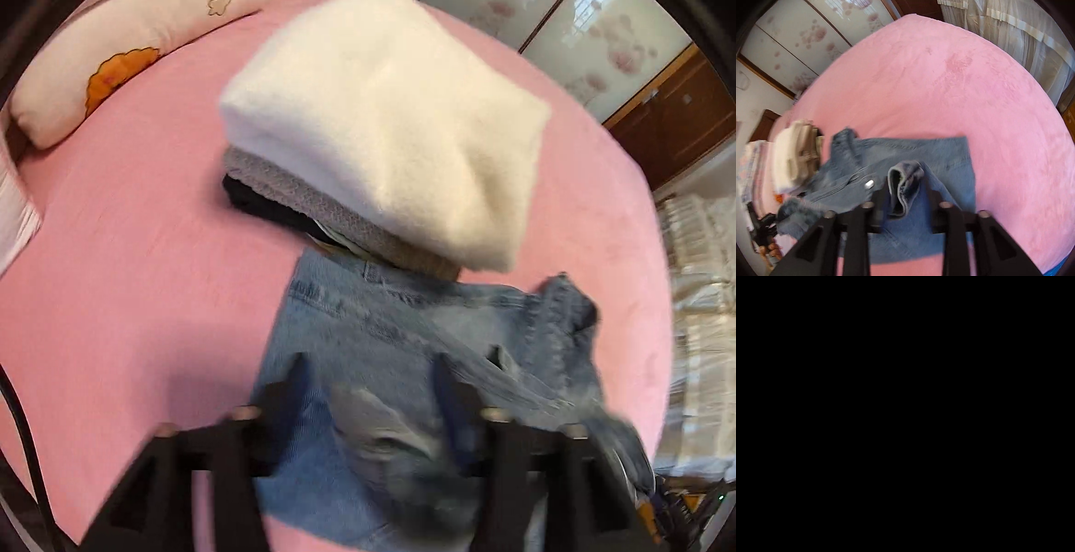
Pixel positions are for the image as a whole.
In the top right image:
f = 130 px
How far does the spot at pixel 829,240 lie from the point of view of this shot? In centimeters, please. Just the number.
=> 4.5
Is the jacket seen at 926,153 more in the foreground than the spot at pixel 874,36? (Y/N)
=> Y
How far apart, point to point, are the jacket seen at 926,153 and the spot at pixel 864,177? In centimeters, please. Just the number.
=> 16.2
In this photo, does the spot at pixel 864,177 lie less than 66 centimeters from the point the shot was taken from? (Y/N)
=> Y
